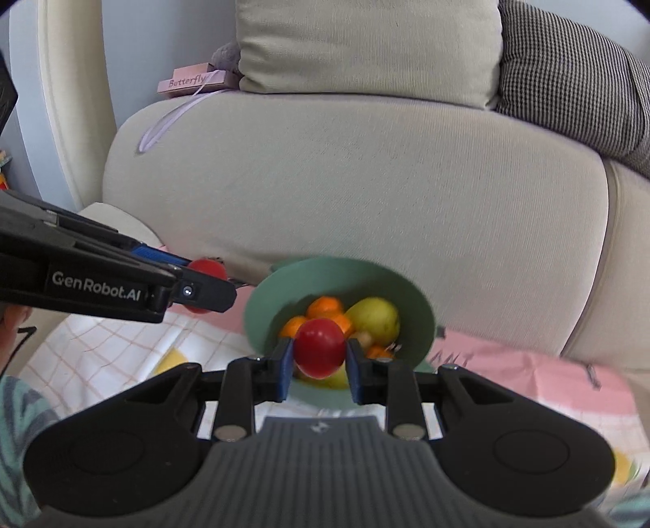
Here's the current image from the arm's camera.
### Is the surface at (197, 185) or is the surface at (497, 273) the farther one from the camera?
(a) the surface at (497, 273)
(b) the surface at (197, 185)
b

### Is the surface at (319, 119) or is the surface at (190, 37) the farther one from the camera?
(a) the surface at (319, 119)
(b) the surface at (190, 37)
b

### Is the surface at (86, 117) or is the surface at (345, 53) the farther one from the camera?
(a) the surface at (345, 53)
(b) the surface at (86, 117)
b

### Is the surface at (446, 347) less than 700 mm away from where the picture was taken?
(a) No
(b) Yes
b

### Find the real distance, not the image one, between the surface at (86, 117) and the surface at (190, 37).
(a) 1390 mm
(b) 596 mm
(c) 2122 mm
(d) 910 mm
a

